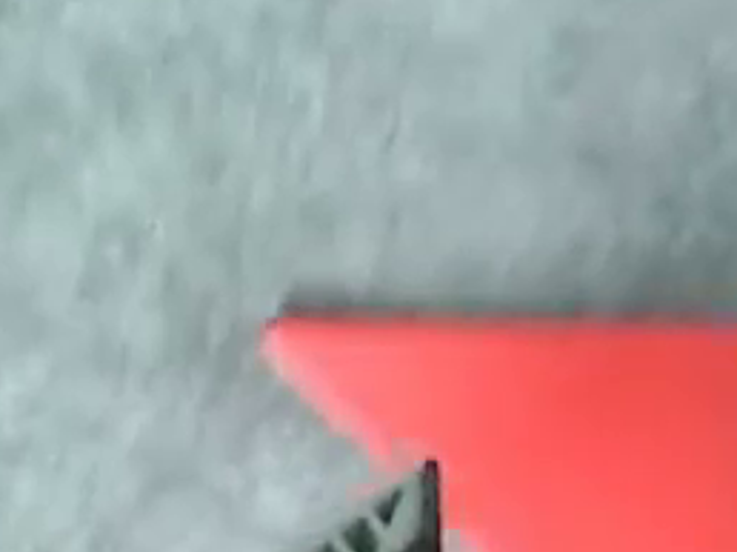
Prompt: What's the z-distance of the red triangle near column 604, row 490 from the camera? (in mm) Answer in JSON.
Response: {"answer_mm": 174}

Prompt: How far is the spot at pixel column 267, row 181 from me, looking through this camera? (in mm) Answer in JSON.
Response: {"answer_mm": 170}

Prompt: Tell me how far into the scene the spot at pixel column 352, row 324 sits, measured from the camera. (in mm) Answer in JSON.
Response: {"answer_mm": 172}

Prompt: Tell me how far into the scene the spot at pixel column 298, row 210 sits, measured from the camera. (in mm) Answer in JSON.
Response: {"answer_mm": 171}

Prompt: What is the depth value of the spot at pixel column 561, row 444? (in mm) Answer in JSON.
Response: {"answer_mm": 174}

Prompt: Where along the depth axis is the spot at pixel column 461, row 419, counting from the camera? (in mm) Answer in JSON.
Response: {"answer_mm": 173}

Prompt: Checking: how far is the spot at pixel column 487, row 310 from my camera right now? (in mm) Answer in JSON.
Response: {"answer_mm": 173}

